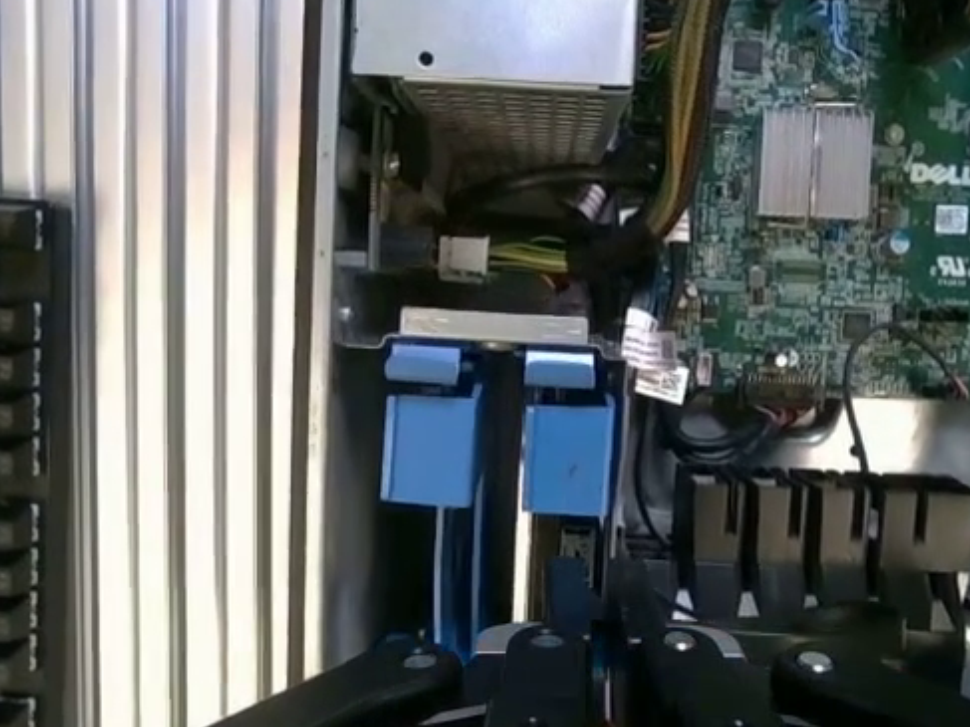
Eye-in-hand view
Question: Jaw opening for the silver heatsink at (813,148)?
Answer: The width across the silver heatsink at (813,148) works out to 4.4 cm.

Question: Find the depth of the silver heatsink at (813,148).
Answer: From where the picture was taken, the silver heatsink at (813,148) is about 31.1 cm away.

